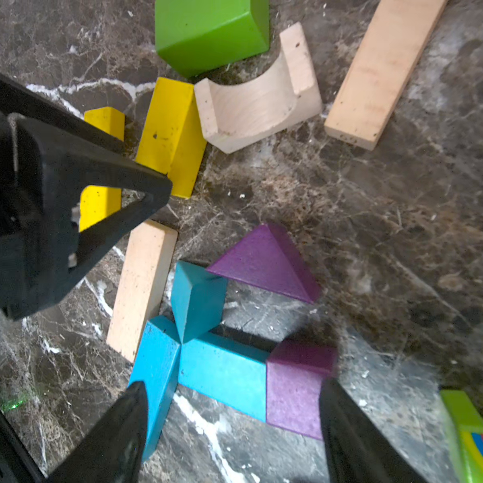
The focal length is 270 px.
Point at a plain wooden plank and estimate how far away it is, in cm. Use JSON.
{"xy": [404, 21], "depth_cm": 11.6}
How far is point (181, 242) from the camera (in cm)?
18.5
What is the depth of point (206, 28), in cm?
14.2
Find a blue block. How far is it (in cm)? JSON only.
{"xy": [222, 366], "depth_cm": 15.4}
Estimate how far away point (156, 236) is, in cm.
17.6
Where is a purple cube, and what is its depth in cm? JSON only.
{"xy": [300, 366], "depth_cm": 12.1}
